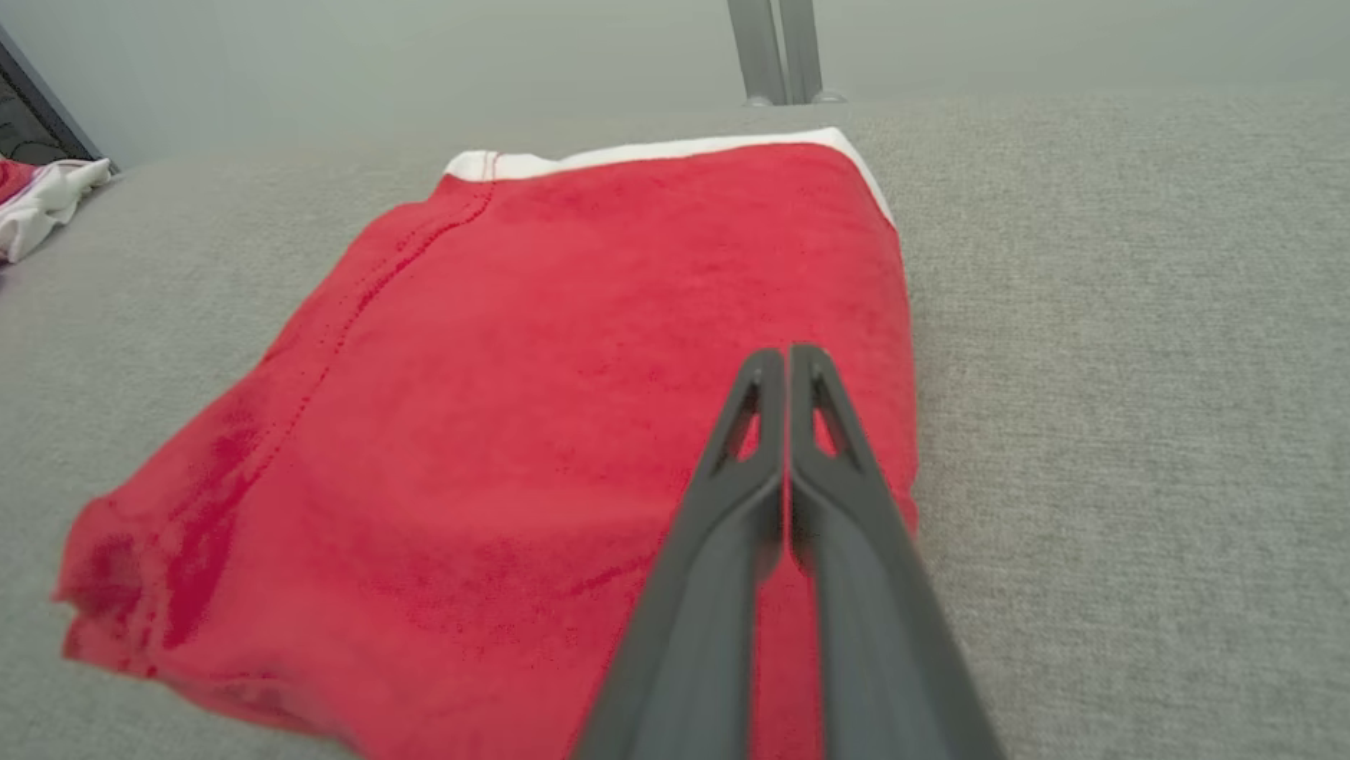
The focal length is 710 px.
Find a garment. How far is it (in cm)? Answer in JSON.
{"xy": [355, 566], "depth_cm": 12.6}
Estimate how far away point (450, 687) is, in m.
0.111
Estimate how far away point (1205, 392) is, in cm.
18.4
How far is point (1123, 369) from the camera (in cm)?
19.3
